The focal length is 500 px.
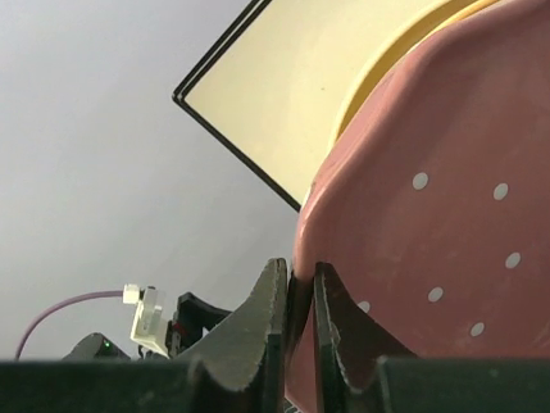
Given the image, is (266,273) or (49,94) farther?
(49,94)

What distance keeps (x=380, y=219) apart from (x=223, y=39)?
201 millimetres

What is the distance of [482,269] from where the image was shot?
0.176m

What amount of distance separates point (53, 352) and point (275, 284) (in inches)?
38.10

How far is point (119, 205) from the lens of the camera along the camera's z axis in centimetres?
86.9

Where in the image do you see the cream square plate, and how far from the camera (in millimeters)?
(354, 28), 296 millimeters

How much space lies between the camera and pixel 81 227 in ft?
2.853

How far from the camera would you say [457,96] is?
5.97 inches

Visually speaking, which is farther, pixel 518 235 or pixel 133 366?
pixel 518 235

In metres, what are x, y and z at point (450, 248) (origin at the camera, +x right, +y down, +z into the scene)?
(0.060, 0.014, 0.169)

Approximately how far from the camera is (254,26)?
293 mm

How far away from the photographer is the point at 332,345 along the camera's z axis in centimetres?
8.0

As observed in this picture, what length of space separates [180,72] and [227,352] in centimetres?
77.3

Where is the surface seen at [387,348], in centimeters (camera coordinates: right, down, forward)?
(1.8, 2.3, 7.9)

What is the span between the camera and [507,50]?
15.2cm

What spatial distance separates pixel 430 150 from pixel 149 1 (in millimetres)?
700

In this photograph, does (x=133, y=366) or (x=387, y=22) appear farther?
(x=387, y=22)

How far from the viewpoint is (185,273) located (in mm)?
953
